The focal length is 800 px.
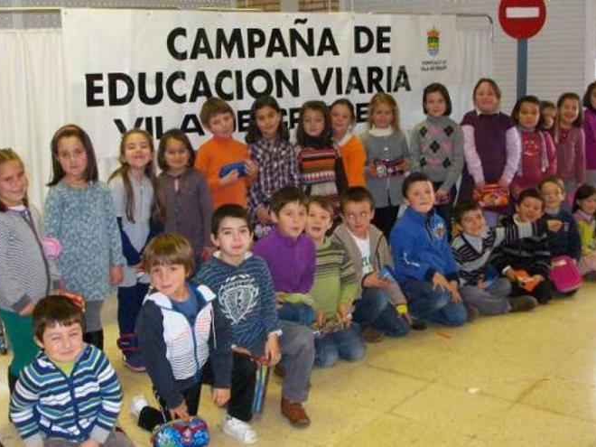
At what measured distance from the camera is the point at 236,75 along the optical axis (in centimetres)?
535

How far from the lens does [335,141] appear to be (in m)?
5.43

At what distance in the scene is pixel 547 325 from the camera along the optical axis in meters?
4.99

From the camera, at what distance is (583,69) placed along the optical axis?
713 centimetres

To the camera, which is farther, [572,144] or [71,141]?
[572,144]

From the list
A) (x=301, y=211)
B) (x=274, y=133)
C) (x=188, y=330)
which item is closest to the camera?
(x=188, y=330)

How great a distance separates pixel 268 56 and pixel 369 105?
0.85m

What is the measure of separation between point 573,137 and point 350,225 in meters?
2.67

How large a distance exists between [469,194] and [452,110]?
1195mm

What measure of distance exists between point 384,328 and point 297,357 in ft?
4.00

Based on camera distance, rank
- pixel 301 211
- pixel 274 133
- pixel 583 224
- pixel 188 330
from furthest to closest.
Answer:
pixel 583 224
pixel 274 133
pixel 301 211
pixel 188 330

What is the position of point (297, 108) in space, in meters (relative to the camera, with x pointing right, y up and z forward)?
(0.00, 0.83, 5.77)

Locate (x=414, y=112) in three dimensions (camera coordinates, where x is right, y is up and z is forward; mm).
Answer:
(953, 914, 6607)

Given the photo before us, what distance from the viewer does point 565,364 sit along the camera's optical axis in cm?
433

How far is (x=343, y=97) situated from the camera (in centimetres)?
601

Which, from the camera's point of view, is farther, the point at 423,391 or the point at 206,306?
the point at 423,391

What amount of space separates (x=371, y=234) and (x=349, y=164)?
0.75 m

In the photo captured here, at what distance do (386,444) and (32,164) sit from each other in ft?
8.72

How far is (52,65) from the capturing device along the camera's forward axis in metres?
4.66

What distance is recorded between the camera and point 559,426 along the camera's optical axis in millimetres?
3605

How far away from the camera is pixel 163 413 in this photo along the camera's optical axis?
3.46 meters

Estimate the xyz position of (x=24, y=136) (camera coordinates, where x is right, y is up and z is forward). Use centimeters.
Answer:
(-161, 51, 465)

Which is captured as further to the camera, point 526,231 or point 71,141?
point 526,231
